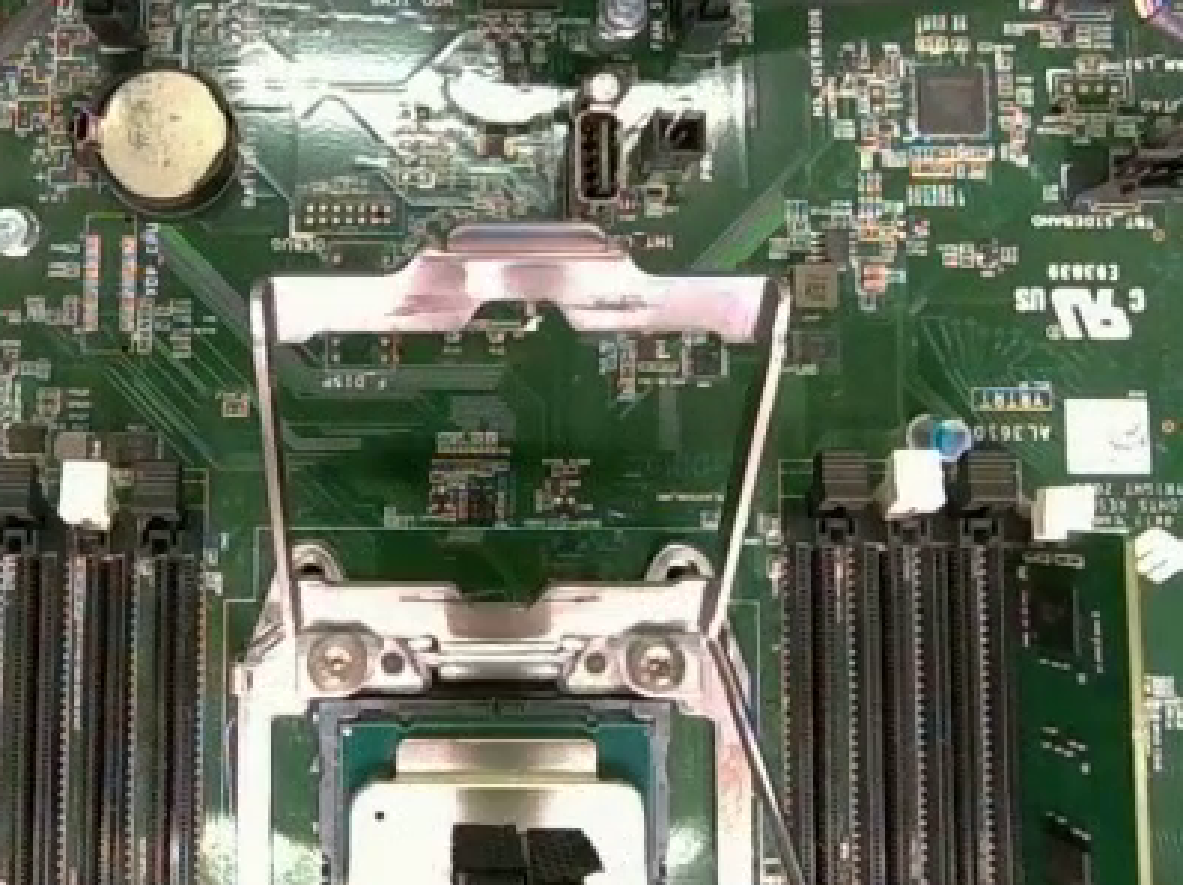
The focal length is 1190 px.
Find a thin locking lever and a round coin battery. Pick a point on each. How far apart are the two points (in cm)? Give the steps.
Thin locking lever: pixel (767, 800), depth ≈ 17.3 cm
Round coin battery: pixel (165, 132), depth ≈ 17.7 cm
Difference across the image ≈ 13.3 cm
Depth difference = 17.7 - 17.3 = 0.4 cm
Total distance = √(difference across the image² + depth difference²) = √(13.3² + 0.4²) = 13.3 cm
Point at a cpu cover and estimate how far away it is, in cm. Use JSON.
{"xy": [522, 266], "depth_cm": 13.1}
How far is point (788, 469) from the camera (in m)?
0.18
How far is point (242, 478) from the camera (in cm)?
17.9
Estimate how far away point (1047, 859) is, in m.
0.16
